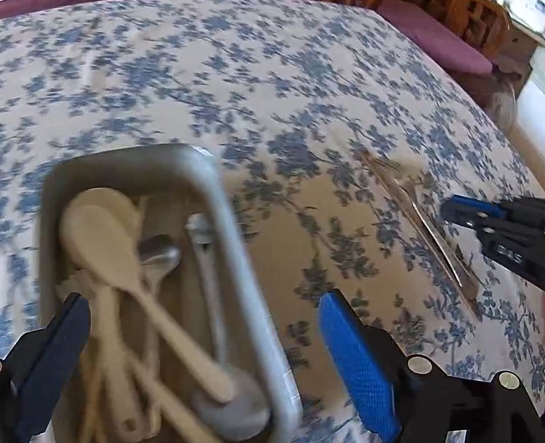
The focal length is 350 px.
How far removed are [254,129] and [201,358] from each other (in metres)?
0.233

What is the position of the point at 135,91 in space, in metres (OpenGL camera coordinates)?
(-0.146, 0.142, -0.338)

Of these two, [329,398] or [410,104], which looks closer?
[329,398]

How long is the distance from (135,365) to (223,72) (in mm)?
348

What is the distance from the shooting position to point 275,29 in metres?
0.511

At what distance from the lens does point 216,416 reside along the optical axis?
17.7 centimetres

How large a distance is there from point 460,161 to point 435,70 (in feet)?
0.886

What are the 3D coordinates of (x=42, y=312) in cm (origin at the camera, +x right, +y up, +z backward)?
(-11.8, -5.0, -14.9)

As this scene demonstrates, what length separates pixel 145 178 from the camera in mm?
250

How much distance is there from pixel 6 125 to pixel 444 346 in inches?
18.62

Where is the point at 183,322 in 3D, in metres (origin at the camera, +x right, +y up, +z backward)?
(-0.057, -0.068, -0.219)

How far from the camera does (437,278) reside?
28.9cm

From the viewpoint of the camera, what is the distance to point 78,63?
1.189 ft

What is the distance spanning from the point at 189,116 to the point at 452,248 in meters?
0.299

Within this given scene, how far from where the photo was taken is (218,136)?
329 mm

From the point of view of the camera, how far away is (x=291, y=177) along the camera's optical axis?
12.53 inches

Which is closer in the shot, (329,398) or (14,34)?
(329,398)

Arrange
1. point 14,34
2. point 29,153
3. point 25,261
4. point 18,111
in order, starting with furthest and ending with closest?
1. point 14,34
2. point 18,111
3. point 29,153
4. point 25,261

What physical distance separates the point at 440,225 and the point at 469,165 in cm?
14.3

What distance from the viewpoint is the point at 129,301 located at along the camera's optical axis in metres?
0.216

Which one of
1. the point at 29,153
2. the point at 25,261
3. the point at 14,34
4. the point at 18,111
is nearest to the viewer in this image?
the point at 25,261

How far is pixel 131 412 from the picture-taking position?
168 mm
